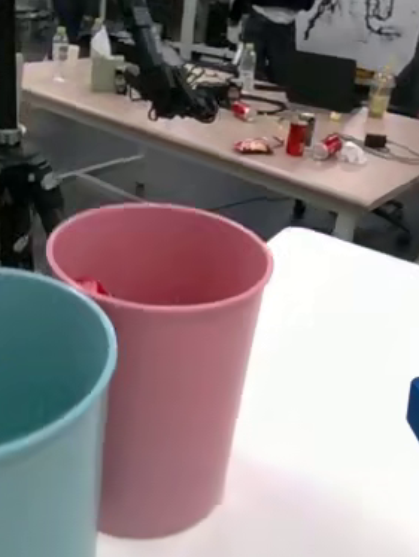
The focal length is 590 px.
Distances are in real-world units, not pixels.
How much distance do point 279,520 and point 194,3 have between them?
6969 mm

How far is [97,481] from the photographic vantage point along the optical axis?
13.37 inches

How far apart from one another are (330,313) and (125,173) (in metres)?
2.960

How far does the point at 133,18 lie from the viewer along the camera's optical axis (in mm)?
783

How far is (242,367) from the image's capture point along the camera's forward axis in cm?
43.3

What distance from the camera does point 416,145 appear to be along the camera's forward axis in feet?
6.595

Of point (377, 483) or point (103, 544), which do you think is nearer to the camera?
point (103, 544)

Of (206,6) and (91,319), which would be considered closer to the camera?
(91,319)

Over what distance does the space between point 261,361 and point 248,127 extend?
1.435 metres

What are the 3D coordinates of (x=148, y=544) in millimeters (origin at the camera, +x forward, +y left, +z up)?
(471, 48, -208)

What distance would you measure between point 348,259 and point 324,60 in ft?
5.080

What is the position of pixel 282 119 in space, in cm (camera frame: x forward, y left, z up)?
(210.3, -26.5, 57.9)

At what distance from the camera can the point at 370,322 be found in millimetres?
792

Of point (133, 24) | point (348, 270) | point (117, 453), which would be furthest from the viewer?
point (348, 270)

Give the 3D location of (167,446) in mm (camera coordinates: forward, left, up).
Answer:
(423, 30, -118)

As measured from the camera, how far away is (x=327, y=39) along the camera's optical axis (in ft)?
19.480

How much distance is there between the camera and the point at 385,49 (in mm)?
5692

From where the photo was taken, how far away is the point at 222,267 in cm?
49.5

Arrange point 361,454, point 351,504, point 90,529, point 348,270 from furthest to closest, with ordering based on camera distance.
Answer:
point 348,270
point 361,454
point 351,504
point 90,529

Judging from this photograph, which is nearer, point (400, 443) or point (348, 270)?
point (400, 443)

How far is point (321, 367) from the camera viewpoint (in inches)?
27.34

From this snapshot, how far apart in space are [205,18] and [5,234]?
6.444 m

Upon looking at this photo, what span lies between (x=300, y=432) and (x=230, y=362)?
0.732 ft
